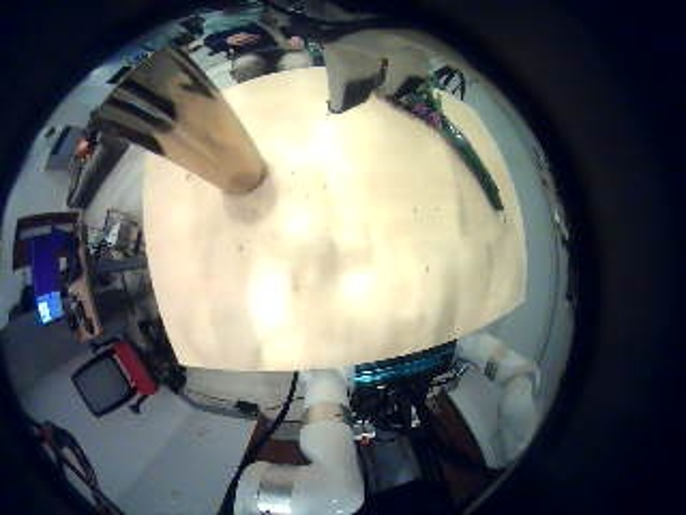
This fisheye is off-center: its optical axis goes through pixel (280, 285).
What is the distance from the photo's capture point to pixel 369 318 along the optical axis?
28.5cm

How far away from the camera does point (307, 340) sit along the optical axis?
12.45 inches

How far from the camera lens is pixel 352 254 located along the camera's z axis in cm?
27.0

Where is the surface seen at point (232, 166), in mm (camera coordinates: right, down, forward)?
(-70, -165, 183)

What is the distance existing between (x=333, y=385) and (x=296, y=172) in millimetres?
428

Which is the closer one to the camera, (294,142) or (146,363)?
(294,142)

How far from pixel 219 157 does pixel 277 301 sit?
0.254 metres

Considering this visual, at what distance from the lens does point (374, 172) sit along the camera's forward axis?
23.2 cm

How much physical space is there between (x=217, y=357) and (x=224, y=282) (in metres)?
0.200

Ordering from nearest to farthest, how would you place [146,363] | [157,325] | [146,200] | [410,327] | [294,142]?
[294,142] → [410,327] → [146,200] → [146,363] → [157,325]

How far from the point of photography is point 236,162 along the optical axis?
0.595ft

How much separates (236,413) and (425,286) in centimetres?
196.4

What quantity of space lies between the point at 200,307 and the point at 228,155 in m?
0.313

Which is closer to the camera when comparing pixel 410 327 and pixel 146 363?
pixel 410 327

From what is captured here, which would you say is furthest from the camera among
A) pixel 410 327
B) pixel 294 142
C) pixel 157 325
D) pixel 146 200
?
pixel 157 325

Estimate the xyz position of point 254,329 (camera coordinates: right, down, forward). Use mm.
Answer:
(-63, 94, 334)

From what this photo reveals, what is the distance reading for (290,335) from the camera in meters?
0.321

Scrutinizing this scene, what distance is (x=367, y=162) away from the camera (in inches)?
9.04

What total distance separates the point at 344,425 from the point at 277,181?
444 millimetres

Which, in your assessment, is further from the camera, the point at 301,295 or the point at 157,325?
the point at 157,325

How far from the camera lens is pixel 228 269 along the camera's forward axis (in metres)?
0.318

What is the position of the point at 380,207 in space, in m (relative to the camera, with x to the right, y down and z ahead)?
(0.175, -0.142, 0.244)

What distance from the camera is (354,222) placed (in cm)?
25.8
